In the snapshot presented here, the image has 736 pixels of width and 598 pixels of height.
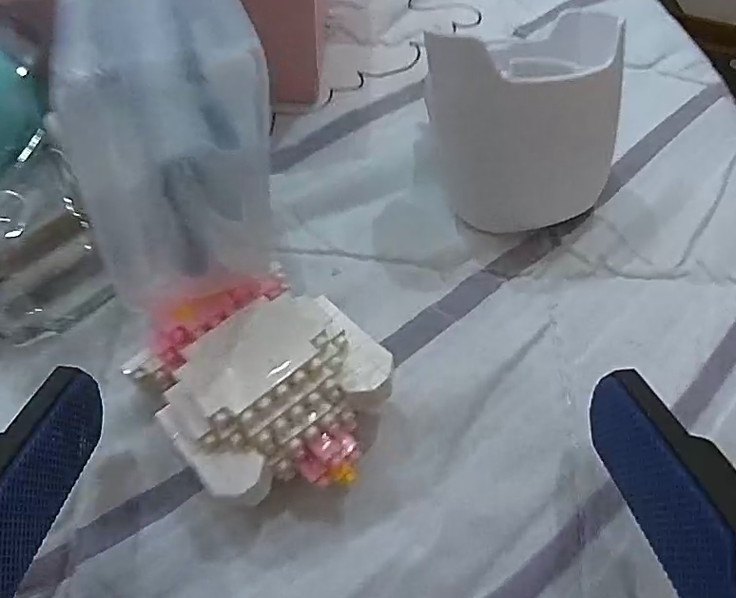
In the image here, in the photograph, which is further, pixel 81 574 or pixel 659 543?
pixel 81 574

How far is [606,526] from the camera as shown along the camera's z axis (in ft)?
0.371

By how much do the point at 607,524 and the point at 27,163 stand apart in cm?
17.4

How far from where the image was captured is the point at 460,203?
15.3 cm

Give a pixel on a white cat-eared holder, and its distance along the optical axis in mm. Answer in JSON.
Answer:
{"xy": [525, 120], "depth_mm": 130}

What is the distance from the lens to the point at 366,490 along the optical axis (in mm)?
118

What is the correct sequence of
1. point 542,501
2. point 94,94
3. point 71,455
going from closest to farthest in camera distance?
1. point 94,94
2. point 71,455
3. point 542,501

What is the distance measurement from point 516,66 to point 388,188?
5.1cm

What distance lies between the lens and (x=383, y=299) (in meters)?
0.143

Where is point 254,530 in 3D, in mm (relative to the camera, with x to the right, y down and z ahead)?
(-22, 48, 112)

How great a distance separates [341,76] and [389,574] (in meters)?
0.153

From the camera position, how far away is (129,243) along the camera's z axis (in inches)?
3.91

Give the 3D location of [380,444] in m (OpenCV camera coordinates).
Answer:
(0.003, 0.031, 0.123)

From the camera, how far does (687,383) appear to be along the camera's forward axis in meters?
0.131

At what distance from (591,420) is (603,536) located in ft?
0.087

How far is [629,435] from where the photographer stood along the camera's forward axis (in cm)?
9.6

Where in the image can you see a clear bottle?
(2,267)

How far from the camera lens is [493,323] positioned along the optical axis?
0.140m

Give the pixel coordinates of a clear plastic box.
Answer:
(159,72)

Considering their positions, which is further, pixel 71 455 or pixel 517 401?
pixel 517 401
